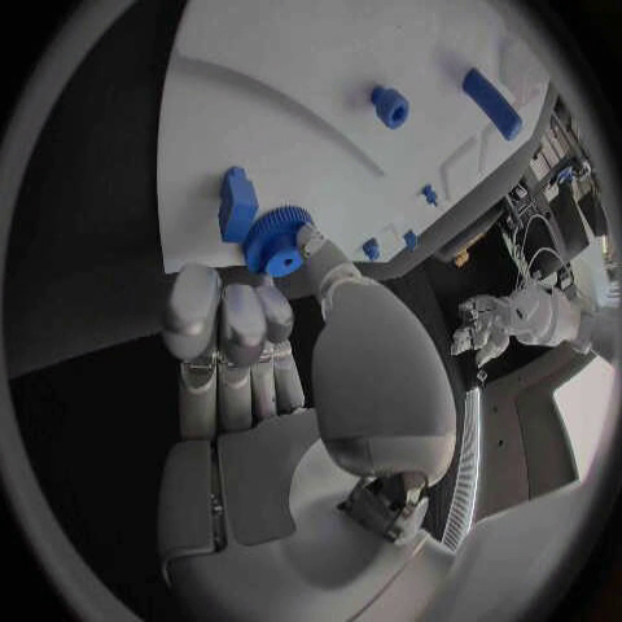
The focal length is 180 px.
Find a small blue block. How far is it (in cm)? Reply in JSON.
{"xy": [239, 201], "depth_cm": 6.5}
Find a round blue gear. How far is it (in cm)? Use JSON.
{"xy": [268, 246], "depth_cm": 12.0}
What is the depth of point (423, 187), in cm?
15.2
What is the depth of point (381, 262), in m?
0.364
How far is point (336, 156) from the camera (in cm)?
9.2
